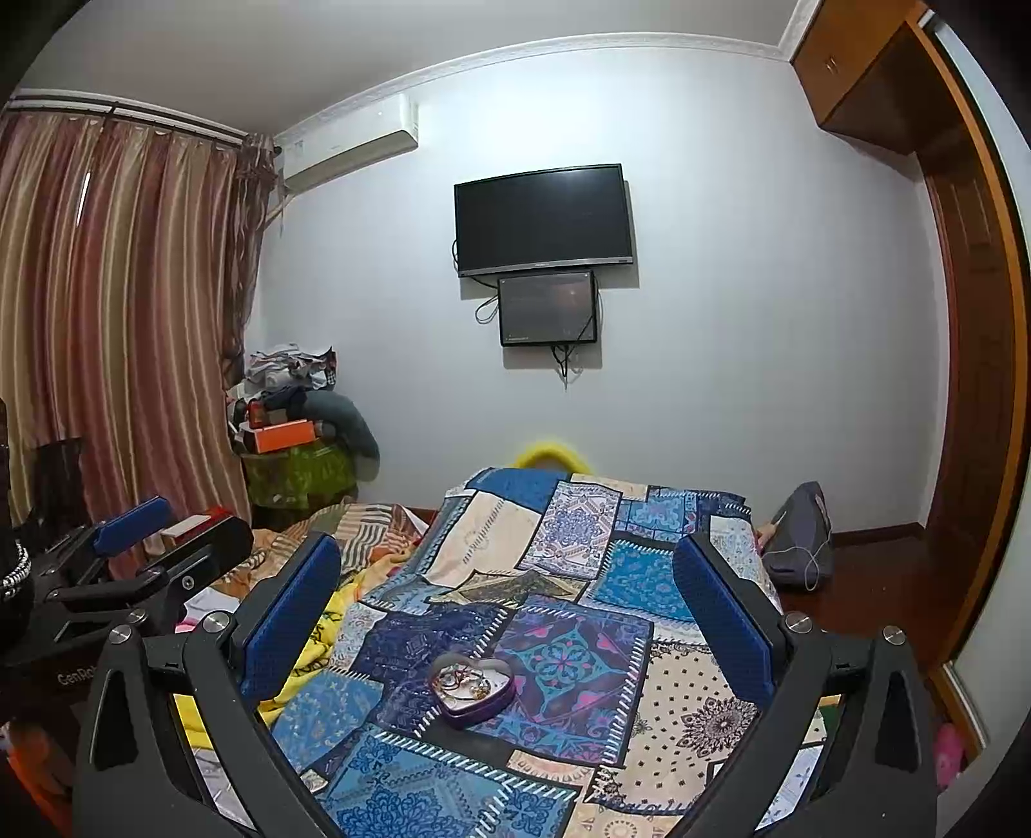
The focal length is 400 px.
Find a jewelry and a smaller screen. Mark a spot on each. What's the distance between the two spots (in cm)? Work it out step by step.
Jewelry: at (466, 681), depth ≈ 38.7 cm
Smaller screen: at (548, 308), depth ≈ 151.0 cm
Offset in the image plane ≈ 78.6 cm
Depth offset = 151.0 − 38.7 = 112.3 cm
Distance = √(offset in the image plane² + depth offset²) = √(78.6² + 112.3²) = 137.1 cm
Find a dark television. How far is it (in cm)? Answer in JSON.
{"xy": [543, 218], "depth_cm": 144.5}
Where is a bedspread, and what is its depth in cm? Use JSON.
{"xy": [677, 695], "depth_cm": 35.7}
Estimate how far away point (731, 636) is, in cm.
6.9
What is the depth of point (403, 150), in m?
1.609
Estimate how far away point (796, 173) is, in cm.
111.5
